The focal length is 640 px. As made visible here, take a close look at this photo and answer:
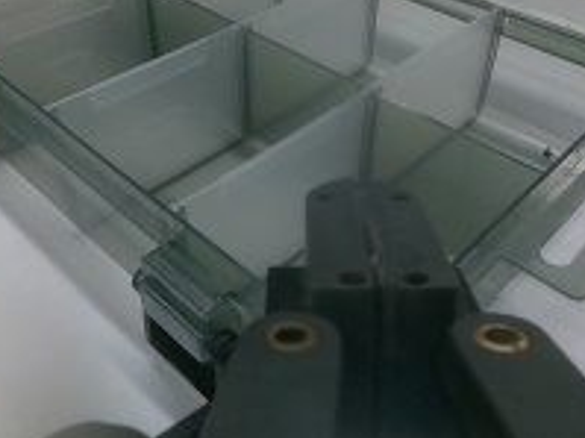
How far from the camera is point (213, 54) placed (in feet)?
0.59

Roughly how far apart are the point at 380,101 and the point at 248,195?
4.2 cm

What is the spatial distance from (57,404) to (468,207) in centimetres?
10.1

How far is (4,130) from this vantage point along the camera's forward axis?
17.9cm

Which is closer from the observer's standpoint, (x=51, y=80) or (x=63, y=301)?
(x=63, y=301)

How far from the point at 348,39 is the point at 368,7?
0.01 metres

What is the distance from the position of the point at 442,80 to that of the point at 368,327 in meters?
0.12

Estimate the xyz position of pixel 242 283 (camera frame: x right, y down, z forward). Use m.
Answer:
(-0.008, 0.010, 0.104)

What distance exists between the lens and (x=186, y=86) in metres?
0.18

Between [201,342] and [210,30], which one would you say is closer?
[201,342]

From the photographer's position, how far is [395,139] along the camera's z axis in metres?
0.16

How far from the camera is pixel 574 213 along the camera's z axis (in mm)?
138

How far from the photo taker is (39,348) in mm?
151

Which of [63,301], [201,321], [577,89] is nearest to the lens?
[201,321]

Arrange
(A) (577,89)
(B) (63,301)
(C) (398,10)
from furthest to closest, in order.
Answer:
(C) (398,10) > (A) (577,89) > (B) (63,301)

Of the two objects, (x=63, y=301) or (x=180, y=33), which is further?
(x=180, y=33)

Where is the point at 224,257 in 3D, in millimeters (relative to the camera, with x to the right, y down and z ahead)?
(-11, 6, 109)

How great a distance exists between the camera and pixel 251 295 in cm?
10.7

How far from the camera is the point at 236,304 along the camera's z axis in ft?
0.38

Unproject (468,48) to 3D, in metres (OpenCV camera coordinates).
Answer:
(0.052, -0.051, 0.188)

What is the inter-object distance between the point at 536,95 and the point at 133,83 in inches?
4.85

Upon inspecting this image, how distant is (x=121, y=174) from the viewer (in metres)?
0.13

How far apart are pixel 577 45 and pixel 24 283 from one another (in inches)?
6.42
